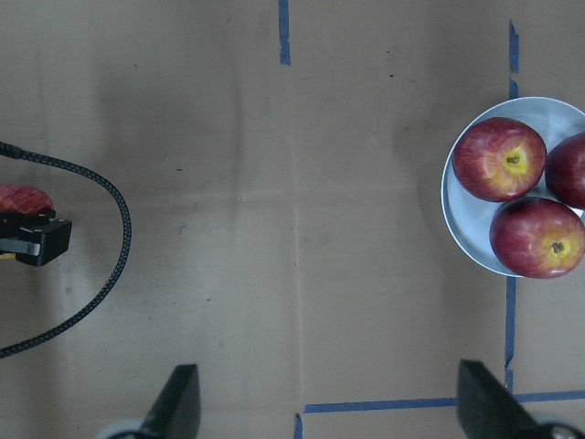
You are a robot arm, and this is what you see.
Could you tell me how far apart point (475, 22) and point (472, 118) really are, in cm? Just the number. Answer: 9.6
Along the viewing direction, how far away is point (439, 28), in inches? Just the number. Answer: 16.9
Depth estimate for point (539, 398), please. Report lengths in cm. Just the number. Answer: 47.1
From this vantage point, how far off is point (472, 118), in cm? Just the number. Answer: 43.8
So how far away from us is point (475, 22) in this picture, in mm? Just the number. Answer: 429
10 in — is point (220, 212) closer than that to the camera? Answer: No
